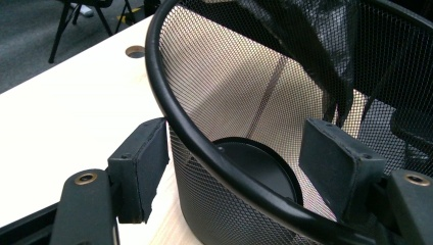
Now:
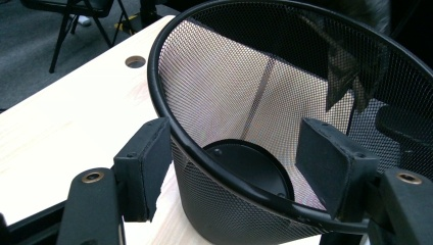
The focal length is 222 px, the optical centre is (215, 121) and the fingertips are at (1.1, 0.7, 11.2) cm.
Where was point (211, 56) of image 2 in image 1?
[216, 48]
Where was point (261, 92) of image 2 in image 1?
[272, 89]
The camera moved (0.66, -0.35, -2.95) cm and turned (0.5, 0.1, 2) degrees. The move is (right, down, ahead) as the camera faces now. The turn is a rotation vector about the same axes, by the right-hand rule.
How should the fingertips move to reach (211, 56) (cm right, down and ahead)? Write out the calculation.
In image 1: (216, 48)
Lens distortion: small
Without the rotation = (216, 48) rotated by (-0.5, -0.1, -2) degrees = (213, 50)
Shift in y = 50 - 56 = -6 px, too small to triangulate
Depth by eye ≈ 24.8 cm
Right of the camera = (x - centre x) · depth / focal length = (211 - 215) · 24.8 / 222 = -0.4 cm
Down from the camera = (y - centre y) · depth / focal length = (56 - 121) · 24.8 / 222 = -7.3 cm
Offset = (right, down, depth) - fingertips = (-0.4, -7.3, 24.8) - (1.1, 0.7, 11.2) = (-1.5, -8.0, 13.6) cm
Between the fingers? no
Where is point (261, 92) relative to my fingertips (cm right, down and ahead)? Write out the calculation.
In image 1: (272, 89)
Lens distortion: small
Without the rotation = (272, 89) rotated by (-0.5, -0.1, -2) degrees = (270, 89)
Shift in x = 270 - 261 = 9 px, too small to triangulate
Depth by eye ≈ 29.0 cm
Right of the camera = (x - centre x) · depth / focal length = (261 - 215) · 29.0 / 222 = 6.0 cm
Down from the camera = (y - centre y) · depth / focal length = (92 - 121) · 29.0 / 222 = -3.8 cm
Offset = (right, down, depth) - fingertips = (6.0, -3.8, 29.0) - (1.1, 0.7, 11.2) = (4.9, -4.5, 17.8) cm
Between the fingers? no
